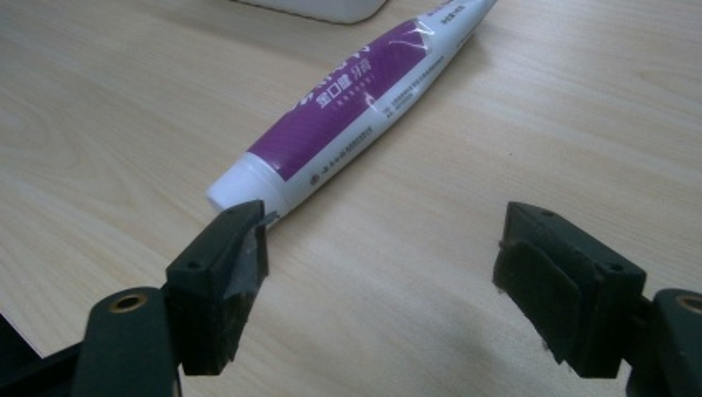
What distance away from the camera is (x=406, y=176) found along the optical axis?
0.529 feet

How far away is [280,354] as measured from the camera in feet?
0.411

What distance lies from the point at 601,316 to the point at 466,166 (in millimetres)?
104

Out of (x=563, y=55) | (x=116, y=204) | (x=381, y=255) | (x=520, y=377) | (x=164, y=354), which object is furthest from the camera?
(x=563, y=55)

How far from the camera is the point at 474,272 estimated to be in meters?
0.135

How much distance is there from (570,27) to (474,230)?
153 mm

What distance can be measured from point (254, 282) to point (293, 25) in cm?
20.1

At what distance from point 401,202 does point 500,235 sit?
0.042 m

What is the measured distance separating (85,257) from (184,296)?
122 mm

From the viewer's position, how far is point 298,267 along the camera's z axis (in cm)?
14.3

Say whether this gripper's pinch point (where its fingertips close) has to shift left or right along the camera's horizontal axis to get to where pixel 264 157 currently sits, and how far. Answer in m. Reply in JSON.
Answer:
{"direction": "left", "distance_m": 0.041}

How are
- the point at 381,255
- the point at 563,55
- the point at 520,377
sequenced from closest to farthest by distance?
the point at 520,377, the point at 381,255, the point at 563,55

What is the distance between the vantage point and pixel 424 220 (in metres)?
0.149

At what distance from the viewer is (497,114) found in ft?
0.579

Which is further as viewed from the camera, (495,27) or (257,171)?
(495,27)

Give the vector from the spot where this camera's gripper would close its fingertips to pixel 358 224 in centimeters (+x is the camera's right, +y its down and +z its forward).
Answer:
(-0.5, 0.2, 3.8)

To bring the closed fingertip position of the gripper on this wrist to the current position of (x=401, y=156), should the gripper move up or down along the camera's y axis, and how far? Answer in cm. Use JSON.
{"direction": "up", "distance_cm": 2.8}

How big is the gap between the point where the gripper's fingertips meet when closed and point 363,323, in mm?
40

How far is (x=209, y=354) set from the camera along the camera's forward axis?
6.9 centimetres

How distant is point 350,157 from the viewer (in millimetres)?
156

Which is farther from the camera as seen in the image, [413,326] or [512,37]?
[512,37]

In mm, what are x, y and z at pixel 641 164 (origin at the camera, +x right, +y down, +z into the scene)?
(126, -15, 154)

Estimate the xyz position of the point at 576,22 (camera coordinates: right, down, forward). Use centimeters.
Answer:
(13.5, -10.5, 21.1)

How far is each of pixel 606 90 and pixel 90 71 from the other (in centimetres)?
30.3

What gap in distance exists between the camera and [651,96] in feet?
0.570

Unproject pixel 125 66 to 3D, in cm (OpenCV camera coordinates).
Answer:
(-14.5, -8.6, 23.0)

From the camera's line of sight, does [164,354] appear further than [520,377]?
No
